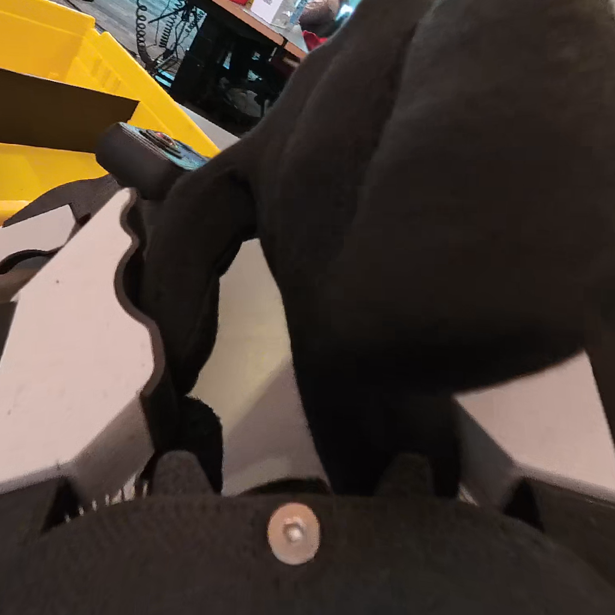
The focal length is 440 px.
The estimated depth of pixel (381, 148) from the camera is 0.08m.
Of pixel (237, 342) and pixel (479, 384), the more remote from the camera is pixel (237, 342).
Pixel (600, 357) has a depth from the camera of 0.08m.
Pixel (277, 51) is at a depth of 1.57m.
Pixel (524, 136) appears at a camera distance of 0.07m.
